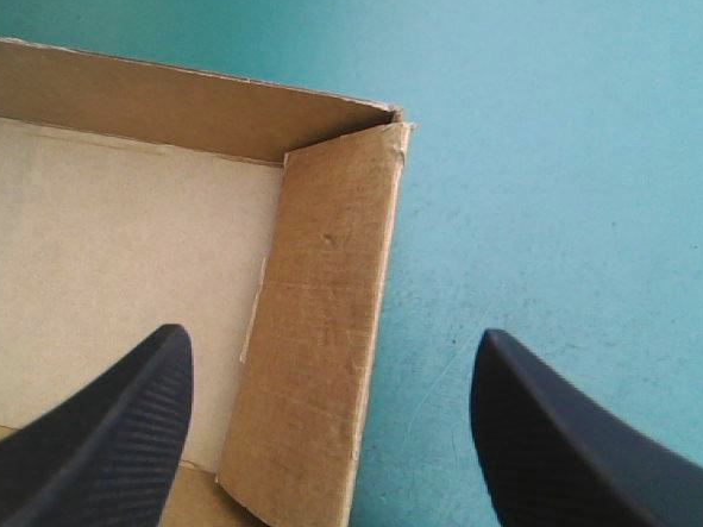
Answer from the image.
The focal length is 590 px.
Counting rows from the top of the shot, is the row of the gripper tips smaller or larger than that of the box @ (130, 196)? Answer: Larger
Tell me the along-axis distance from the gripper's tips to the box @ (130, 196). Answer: 23.7 centimetres
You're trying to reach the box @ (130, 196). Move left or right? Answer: Left
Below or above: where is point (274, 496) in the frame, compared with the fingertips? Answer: Below
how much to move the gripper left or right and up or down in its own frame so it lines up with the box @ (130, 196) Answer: Left 12.1 centimetres; down 4.4 centimetres
